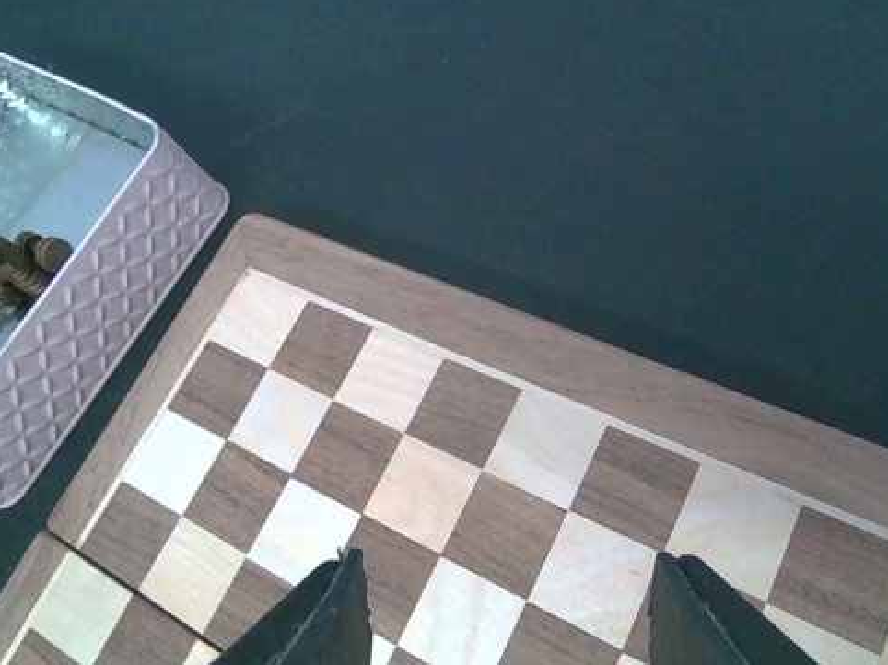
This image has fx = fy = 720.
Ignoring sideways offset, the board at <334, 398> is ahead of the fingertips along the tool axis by 14.9 cm.
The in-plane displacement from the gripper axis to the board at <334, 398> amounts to 6.0 cm left and 5.7 cm down.
